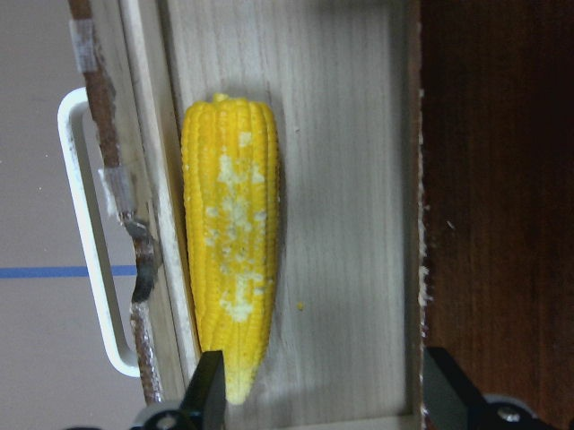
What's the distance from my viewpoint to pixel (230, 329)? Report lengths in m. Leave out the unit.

0.227

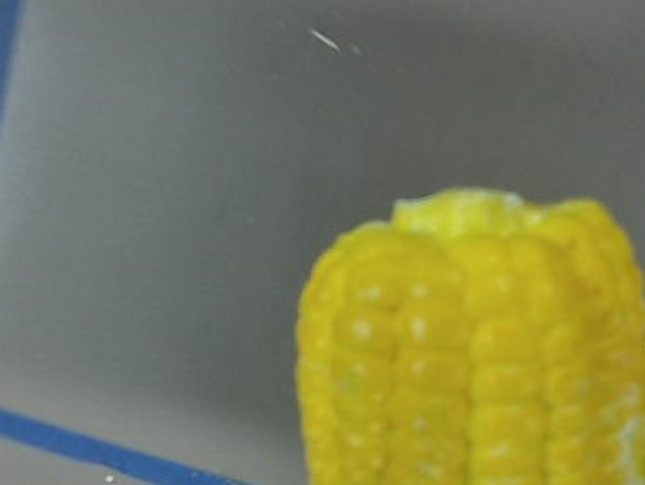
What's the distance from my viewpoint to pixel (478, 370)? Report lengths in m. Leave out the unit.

0.112

